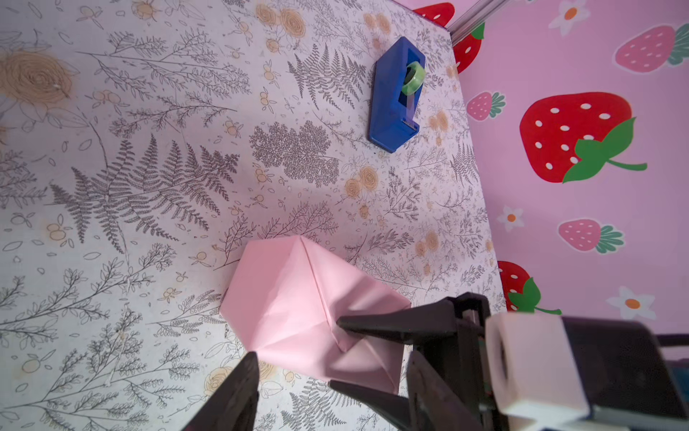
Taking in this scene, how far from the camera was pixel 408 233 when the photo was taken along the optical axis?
1.435ft

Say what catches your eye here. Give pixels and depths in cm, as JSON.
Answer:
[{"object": "blue tape dispenser", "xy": [397, 93], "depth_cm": 37.9}, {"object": "paper", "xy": [287, 298], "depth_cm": 16.1}, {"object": "worktop", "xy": [149, 111], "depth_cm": 24.4}]

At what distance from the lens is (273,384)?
27.8 centimetres

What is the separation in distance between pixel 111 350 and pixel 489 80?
0.85m

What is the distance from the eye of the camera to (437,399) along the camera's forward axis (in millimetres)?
68

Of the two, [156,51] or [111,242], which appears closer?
[111,242]

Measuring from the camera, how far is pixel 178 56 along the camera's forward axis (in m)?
0.27

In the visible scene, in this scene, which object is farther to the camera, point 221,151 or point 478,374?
point 221,151

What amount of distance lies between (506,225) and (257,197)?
0.65 meters

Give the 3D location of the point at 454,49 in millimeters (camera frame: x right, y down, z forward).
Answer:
(336, -464, 677)

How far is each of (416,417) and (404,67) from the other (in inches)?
16.71

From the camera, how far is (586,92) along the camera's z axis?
1.606 ft

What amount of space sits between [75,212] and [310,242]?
0.21 meters

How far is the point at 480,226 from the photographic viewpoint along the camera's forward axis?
0.59 meters

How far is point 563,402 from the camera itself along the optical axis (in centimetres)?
7.9

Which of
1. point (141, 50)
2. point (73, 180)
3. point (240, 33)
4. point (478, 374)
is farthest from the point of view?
point (240, 33)

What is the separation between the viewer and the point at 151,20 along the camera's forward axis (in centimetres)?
25.5

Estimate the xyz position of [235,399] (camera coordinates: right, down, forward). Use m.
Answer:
(-0.029, 0.048, 0.071)
